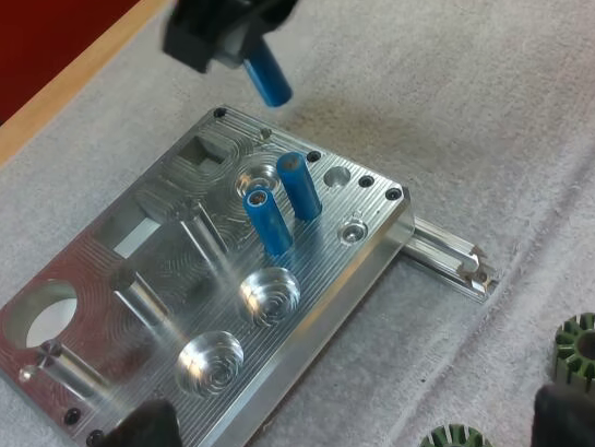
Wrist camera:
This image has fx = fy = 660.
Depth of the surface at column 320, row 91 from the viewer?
Somewhere near 58.7 cm.
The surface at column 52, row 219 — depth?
The camera is 57.4 cm from the surface at column 52, row 219.
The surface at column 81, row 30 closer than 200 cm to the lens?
yes
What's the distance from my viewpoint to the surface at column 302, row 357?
It's roughly 40.0 cm from the lens.
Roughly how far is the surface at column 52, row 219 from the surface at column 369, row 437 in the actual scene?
About 33.4 cm.
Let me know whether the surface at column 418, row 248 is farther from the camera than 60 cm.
no
